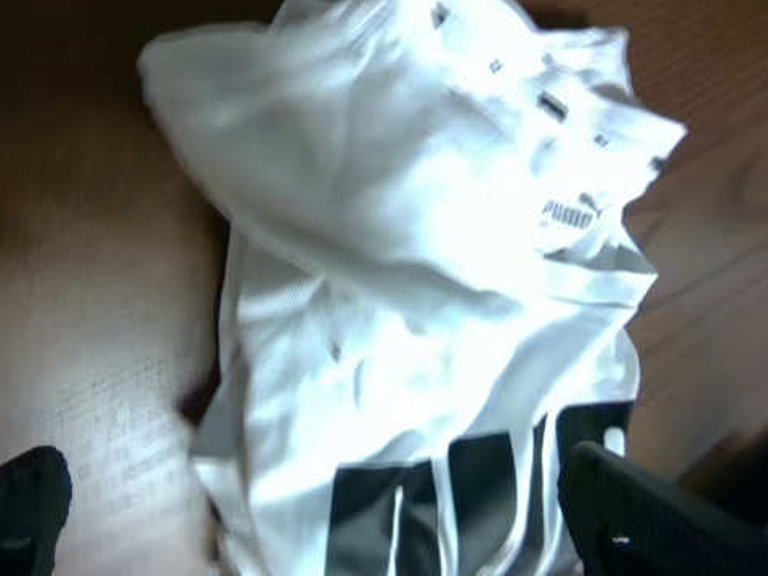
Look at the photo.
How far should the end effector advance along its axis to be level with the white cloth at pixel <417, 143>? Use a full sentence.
The axial distance from the jaws to the white cloth at pixel <417, 143> is 3.1in.

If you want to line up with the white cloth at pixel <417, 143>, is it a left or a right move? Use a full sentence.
Measured against the claw, the white cloth at pixel <417, 143> lies right.

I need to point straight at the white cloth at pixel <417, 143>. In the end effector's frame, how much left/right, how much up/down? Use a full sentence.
The in-plane displacement from the gripper axis to the white cloth at pixel <417, 143> amounts to 1.1in to the right and 1.7in up.

